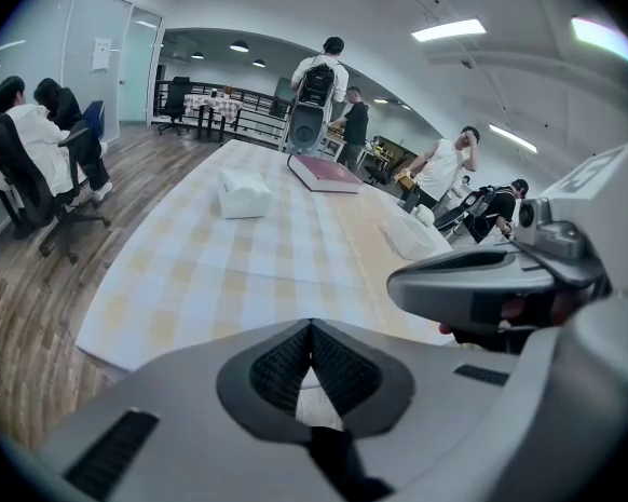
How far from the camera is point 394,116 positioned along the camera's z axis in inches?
141.10

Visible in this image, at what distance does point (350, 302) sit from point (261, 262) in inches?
5.88

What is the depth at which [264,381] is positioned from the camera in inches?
2.47

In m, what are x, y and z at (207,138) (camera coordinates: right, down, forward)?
(-1.703, -1.786, 1.991)

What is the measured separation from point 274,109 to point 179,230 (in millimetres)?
4301

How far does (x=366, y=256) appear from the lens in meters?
0.348

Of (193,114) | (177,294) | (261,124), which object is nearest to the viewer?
(177,294)

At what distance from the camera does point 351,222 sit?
0.425m

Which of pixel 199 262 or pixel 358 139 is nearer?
pixel 199 262

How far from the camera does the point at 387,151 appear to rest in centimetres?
304.4

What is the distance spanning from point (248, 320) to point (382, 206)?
25.29 inches

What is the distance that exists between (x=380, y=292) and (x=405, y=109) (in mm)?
5651

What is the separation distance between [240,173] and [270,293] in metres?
0.232

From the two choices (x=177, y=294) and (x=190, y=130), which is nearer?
(x=177, y=294)

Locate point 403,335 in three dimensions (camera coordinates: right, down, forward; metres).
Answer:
(0.151, 0.145, 0.243)

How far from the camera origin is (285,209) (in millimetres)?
346

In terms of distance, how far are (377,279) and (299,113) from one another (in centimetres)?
142.9

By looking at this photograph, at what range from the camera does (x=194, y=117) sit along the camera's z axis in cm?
169.3

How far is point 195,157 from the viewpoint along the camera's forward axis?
61.26 inches

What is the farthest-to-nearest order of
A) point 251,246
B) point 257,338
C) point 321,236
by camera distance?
1. point 321,236
2. point 251,246
3. point 257,338

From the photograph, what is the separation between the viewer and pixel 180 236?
198 mm

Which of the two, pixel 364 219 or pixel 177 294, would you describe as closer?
pixel 177 294

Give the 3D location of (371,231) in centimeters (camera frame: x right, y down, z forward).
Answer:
(16.1, -5.3, 43.7)
